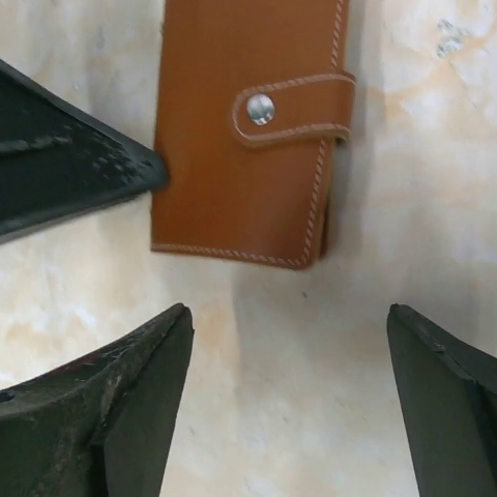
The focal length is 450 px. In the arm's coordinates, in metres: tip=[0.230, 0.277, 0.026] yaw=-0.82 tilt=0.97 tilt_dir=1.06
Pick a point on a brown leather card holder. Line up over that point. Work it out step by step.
Brown leather card holder: pixel (257, 83)
Spot straight below the gripper: (312, 308)
Offset right in the picture ≈ -0.012 m
Offset up in the picture ≈ 0.078 m
Picture right, in the arm's axes = (cos(yaw), sin(yaw)) = (cos(-0.82), sin(-0.82)) = (0.682, -0.731)
Picture up, in the arm's axes = (-sin(yaw), cos(yaw)) = (0.731, 0.682)
Move = offset right × picture right + offset up × picture up = -0.012 × (0.682, -0.731) + 0.078 × (0.731, 0.682) = (0.049, 0.062) m
Target = tip + move = (0.230, 0.277) + (0.049, 0.062) = (0.279, 0.339) m
Distance to move = √(0.049² + 0.062²) = 0.079 m
Lined up before the move (within 0.02 m)? 0.079 ≥ 0.02, so no
